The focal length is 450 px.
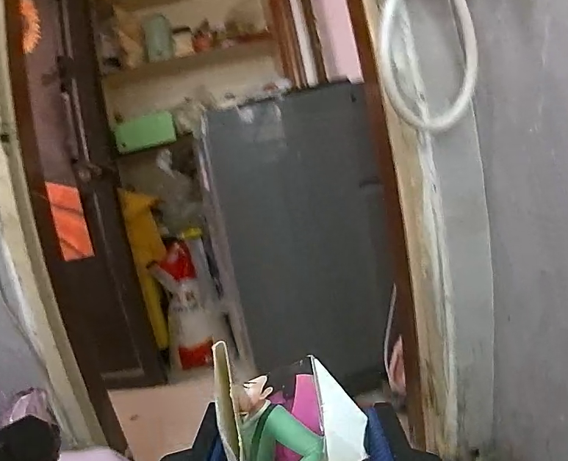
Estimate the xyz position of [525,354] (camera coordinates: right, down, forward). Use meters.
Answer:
(0.435, 0.211, 0.706)

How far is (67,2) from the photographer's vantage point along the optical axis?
1377 mm

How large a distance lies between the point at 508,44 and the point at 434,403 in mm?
704

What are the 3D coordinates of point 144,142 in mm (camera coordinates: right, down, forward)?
(-559, -366, 1748)

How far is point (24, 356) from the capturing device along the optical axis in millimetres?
704

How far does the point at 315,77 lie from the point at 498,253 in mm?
1323

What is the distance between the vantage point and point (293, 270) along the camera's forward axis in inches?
45.00

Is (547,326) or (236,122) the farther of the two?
(236,122)

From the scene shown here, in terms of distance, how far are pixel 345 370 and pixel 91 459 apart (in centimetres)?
97.8

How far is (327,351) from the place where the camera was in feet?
3.908

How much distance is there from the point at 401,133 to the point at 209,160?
48.4 cm

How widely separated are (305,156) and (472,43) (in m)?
0.558

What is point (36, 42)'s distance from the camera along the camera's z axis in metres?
1.366

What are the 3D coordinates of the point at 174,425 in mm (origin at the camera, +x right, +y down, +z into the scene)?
(-345, 596, 1279)

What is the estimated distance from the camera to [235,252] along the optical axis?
110.8cm

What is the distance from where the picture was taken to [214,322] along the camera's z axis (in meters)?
1.669

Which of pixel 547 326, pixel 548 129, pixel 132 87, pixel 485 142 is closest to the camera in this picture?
pixel 548 129

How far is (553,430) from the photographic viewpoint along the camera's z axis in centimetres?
62.1

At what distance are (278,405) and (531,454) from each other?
32.63 inches

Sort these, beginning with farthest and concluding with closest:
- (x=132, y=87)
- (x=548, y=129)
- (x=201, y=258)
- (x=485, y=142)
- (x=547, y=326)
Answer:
1. (x=132, y=87)
2. (x=201, y=258)
3. (x=485, y=142)
4. (x=547, y=326)
5. (x=548, y=129)

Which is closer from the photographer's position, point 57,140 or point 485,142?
point 485,142

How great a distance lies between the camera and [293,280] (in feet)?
3.760

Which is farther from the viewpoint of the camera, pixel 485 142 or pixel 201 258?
pixel 201 258
